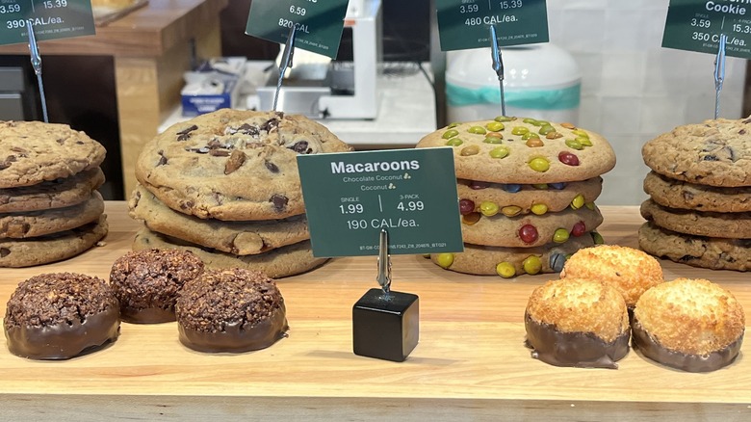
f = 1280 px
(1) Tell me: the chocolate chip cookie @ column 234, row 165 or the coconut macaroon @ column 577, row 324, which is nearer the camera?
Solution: The coconut macaroon
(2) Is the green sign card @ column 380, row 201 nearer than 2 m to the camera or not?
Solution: Yes
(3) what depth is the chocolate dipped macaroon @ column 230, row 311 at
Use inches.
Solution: 26.5 in
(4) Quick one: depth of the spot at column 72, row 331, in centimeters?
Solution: 66.8 cm
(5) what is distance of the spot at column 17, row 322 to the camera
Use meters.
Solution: 0.671 m
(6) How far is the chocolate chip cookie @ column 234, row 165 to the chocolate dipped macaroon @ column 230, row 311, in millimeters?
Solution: 131 mm
